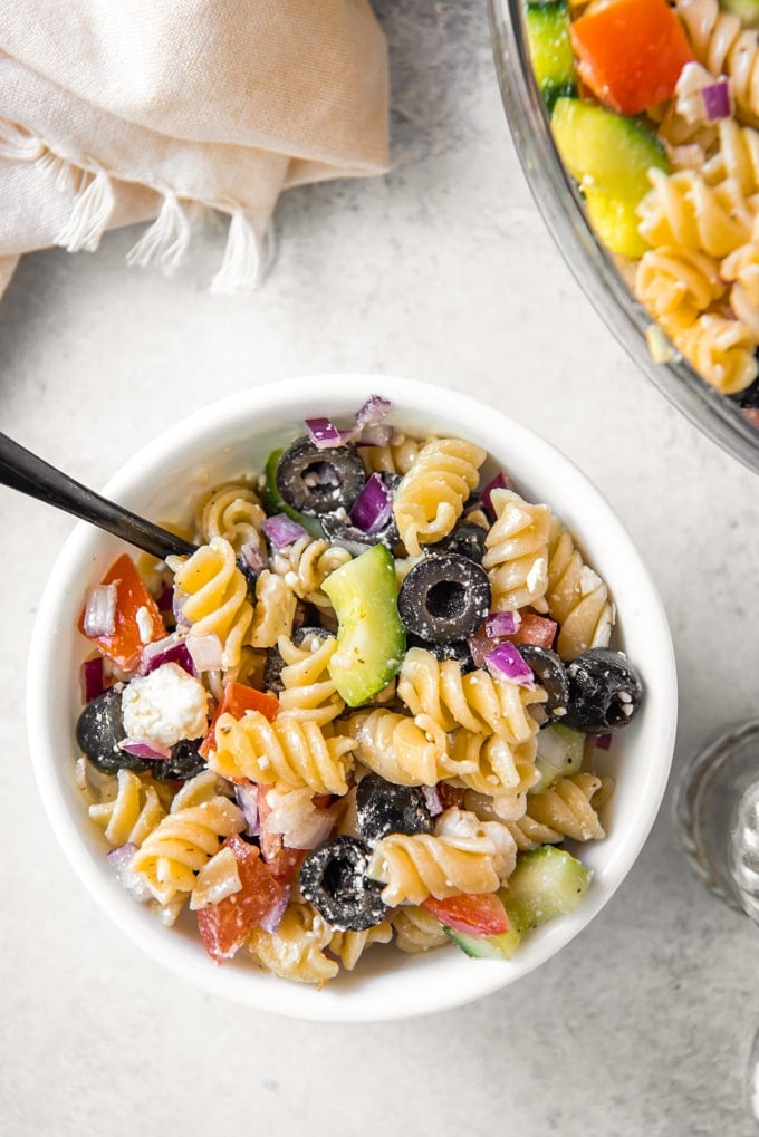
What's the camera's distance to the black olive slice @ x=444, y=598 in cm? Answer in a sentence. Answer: The black olive slice @ x=444, y=598 sits about 37.1 centimeters away.
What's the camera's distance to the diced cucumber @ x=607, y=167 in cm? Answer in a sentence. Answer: The diced cucumber @ x=607, y=167 sits about 34.1 centimeters away.
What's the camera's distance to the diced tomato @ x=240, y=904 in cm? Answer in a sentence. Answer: The diced tomato @ x=240, y=904 sits about 37.5 centimeters away.
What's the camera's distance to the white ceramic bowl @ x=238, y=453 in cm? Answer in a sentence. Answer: The white ceramic bowl @ x=238, y=453 sits about 39.9 centimeters away.
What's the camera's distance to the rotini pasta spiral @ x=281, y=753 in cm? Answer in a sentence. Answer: The rotini pasta spiral @ x=281, y=753 sits about 36.5 centimeters away.
